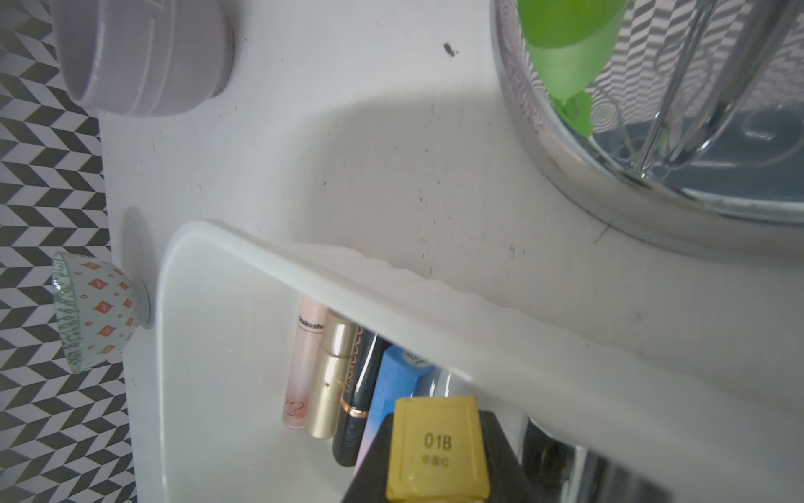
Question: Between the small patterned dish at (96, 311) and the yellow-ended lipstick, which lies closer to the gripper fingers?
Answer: the yellow-ended lipstick

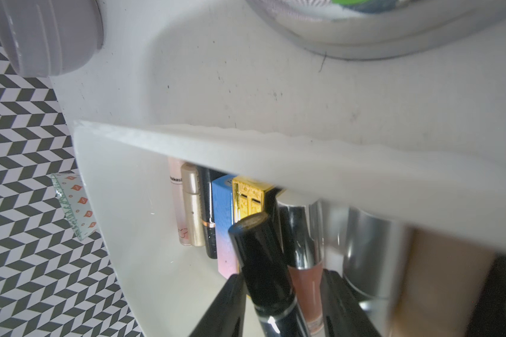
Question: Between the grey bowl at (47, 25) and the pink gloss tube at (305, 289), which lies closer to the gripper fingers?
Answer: the pink gloss tube

